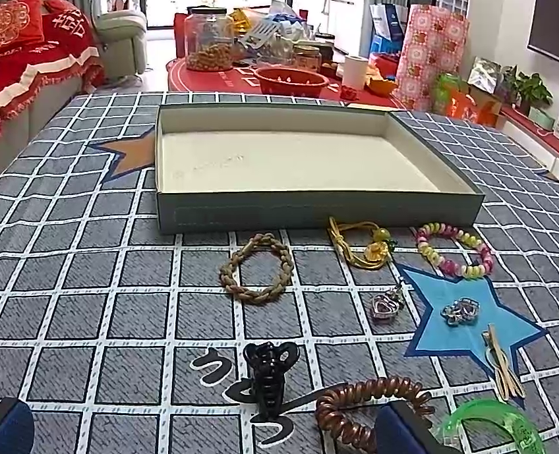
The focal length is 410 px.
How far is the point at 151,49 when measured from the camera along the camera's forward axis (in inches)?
148.37

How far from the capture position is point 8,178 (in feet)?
1.127

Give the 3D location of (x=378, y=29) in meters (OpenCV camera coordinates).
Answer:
(0.873, -1.645, 3.049)

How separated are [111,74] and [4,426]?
8.786 ft

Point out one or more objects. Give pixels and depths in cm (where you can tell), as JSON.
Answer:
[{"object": "black hair clip", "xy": [268, 373], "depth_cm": 18.3}, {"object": "yellow cord bracelet", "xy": [364, 243]}, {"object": "brown coil hair tie", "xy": [368, 407]}, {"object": "worktop", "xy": [79, 255], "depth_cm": 26.4}, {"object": "braided bracelet", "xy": [256, 268]}, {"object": "open shallow box", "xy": [302, 216], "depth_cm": 31.2}]

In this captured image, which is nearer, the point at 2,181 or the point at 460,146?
the point at 2,181

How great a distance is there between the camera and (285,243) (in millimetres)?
301

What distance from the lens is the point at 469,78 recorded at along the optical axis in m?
2.588

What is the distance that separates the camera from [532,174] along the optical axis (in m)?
0.534

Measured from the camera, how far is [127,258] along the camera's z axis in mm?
266

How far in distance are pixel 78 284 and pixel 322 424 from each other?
176mm

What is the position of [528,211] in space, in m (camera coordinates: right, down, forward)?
(0.301, -0.029, 0.424)

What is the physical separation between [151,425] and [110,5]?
182.90 inches

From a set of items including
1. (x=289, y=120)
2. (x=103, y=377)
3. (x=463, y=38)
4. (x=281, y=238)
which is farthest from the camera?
(x=463, y=38)

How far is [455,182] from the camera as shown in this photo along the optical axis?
39.1cm

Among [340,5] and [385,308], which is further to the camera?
[340,5]

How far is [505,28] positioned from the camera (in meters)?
2.302

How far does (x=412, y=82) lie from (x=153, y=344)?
2.754 metres
